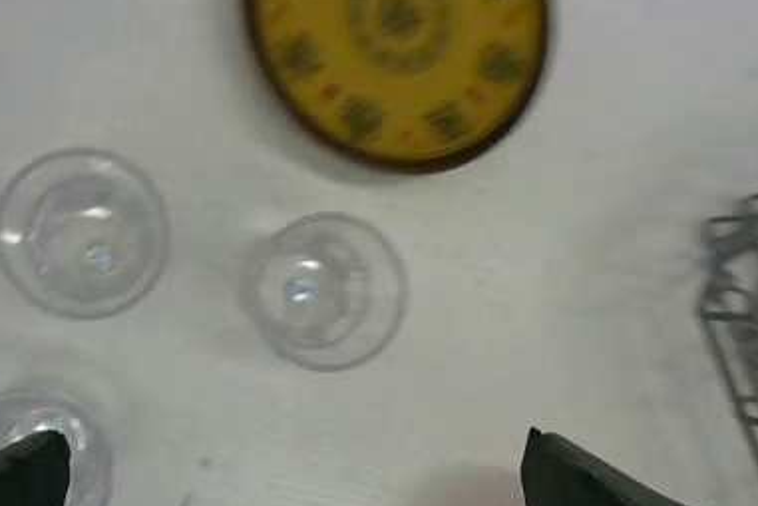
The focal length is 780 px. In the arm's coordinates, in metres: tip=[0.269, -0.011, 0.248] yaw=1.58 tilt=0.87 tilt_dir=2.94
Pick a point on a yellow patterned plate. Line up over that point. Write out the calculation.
Yellow patterned plate: pixel (394, 4)
Where the gripper would land: (190, 397)
Error right in the picture: about 0.090 m
Error up in the picture: about 0.184 m
Picture right, in the arm's axes = (cos(yaw), sin(yaw)) = (cos(1.58), sin(1.58)) = (-0.009, 1.000)
Picture up, in the arm's axes = (-sin(yaw), cos(yaw)) = (-1.000, -0.009)
Move = error right * picture right + error up * picture up = 0.090 * (-0.009, 1.000) + 0.184 * (-1.000, -0.009) = (-0.185, 0.088) m
New position = tip + move = (0.269, -0.011) + (-0.185, 0.088) = (0.084, 0.077) m
Distance to move = sqrt((-0.185)^2 + 0.088^2) = 0.205 m
Lined up before moving (within 0.02 m)? 0.205 >= 0.02, so no
